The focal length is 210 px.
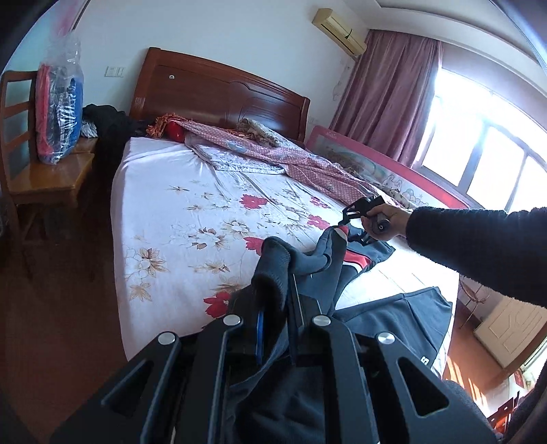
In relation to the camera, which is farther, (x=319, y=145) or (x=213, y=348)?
(x=319, y=145)

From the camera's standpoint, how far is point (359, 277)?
0.521 meters

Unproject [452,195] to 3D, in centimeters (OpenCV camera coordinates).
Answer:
(140.1, -25.5, 117.7)

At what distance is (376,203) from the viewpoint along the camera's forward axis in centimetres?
48.2

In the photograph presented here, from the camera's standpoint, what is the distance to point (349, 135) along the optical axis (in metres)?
2.375

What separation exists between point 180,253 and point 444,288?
976mm

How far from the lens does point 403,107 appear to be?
5.740ft

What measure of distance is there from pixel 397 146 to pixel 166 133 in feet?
7.173

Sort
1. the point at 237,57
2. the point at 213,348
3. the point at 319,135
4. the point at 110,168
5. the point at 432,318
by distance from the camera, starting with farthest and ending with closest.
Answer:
the point at 319,135 > the point at 237,57 > the point at 110,168 > the point at 432,318 > the point at 213,348

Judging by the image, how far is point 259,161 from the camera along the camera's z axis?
3.853 feet

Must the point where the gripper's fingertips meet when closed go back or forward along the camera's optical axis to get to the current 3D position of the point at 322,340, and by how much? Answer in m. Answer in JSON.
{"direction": "back", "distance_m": 0.056}

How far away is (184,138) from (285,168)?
0.646 m

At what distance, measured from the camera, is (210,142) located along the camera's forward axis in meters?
1.155

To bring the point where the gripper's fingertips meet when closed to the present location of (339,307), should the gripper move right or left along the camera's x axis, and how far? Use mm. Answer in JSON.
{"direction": "right", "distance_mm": 134}

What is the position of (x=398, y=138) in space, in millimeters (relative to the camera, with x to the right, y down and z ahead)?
(1377, -990, 1857)

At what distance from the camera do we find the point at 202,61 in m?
1.266

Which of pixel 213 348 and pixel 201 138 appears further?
pixel 201 138

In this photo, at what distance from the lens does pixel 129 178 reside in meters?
0.534

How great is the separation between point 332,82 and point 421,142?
52.88 inches

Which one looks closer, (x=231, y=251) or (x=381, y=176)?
(x=231, y=251)

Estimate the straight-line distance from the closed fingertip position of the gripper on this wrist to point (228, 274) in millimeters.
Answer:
260

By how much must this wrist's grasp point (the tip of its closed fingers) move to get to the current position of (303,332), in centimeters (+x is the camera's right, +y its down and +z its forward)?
(1.3, 0.9, -5.0)

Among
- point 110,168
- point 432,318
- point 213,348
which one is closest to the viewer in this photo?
point 213,348

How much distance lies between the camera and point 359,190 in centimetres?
108.4

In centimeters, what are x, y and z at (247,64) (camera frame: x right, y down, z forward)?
(-23.9, -152.9, 151.2)

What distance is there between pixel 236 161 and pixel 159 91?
102.6cm

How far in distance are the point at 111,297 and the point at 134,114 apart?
131.4 cm
